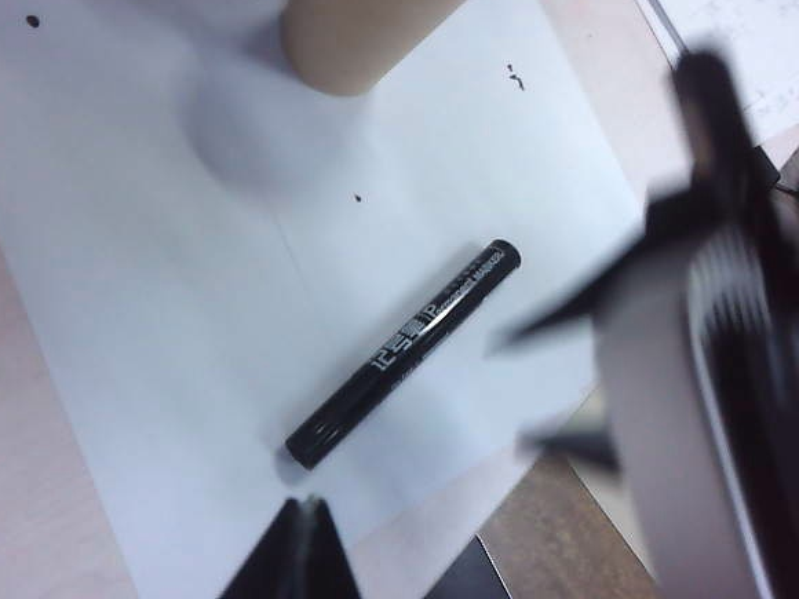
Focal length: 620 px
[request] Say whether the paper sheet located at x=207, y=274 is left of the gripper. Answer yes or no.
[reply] yes
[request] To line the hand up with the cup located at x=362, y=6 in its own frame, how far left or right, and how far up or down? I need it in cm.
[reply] right 0.5, then up 5.3
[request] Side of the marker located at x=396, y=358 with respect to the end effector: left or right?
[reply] right
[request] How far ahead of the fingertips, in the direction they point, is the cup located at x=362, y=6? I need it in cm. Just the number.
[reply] 18.2
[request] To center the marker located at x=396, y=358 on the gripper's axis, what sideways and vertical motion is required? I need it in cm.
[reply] right 1.9, then down 7.8
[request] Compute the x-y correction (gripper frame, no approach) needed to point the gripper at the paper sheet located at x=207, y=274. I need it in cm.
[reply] left 5.7, then down 4.3
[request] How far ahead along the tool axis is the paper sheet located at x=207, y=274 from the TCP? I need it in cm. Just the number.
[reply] 15.1
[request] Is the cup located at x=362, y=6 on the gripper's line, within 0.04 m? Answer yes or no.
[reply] no
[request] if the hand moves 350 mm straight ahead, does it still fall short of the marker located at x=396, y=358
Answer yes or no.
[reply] no
